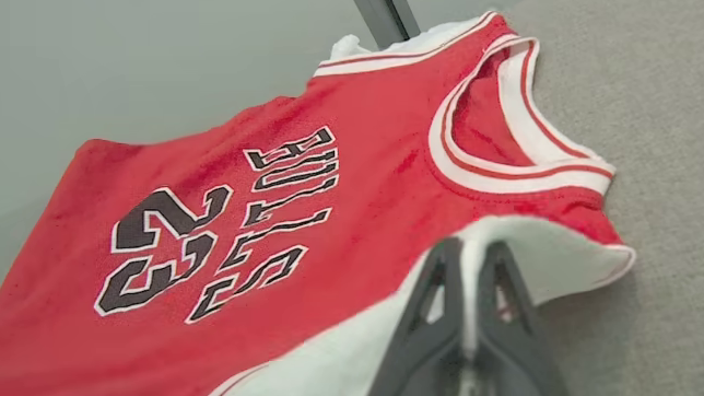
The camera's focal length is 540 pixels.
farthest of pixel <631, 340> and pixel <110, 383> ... Pixel <110, 383>
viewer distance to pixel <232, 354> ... 0.251 m
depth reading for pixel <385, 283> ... 0.239 m
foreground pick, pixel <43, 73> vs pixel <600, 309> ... Pixel <600, 309>
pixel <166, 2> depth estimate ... 0.760 m
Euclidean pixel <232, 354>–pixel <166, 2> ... 0.628 m
